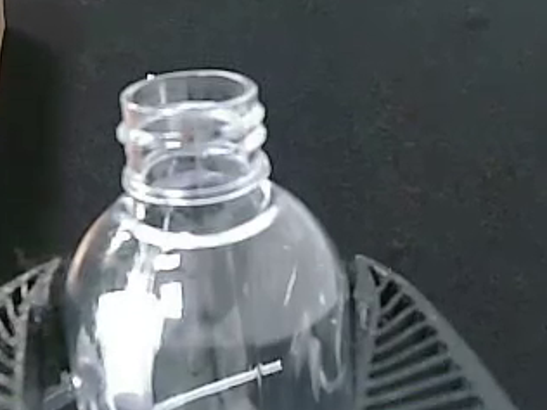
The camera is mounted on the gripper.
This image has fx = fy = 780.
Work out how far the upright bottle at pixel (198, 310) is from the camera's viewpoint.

11.4 centimetres

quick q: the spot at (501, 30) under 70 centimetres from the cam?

yes

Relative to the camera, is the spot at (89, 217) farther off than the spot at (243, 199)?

yes

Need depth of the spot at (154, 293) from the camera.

11.5 centimetres

